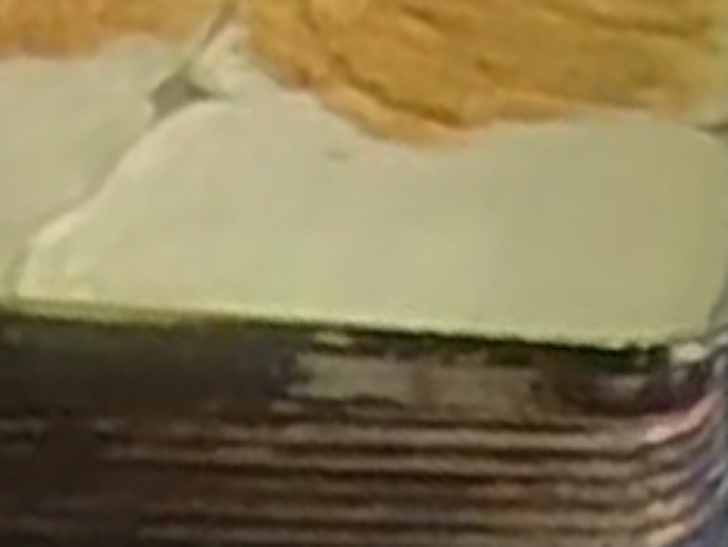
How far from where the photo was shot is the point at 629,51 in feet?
2.67

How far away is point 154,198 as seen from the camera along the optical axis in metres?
0.69

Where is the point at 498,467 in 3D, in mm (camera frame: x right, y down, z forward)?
(39, 56, 681)

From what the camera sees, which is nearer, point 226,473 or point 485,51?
point 226,473

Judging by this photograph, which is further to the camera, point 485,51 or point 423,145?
point 485,51

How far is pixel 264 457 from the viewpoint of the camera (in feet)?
2.26

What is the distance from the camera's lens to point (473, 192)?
706 millimetres

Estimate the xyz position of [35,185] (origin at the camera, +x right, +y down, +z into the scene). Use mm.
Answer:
(-99, -26, 707)

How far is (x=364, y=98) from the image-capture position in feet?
2.48

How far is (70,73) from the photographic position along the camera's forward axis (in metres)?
0.78

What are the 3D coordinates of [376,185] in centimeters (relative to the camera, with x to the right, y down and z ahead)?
(0.4, -2.6, 70.4)

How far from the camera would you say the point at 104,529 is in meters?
0.71

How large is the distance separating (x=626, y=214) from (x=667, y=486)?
0.08m

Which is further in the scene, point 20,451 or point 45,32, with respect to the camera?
point 45,32

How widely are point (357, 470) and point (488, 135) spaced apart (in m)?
0.12

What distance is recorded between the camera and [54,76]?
2.551 ft

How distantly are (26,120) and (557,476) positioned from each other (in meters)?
0.21

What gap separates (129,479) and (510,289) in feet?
0.42

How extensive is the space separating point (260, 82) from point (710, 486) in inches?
7.84

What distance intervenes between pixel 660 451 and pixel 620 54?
0.18m

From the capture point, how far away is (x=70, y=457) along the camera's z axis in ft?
2.29
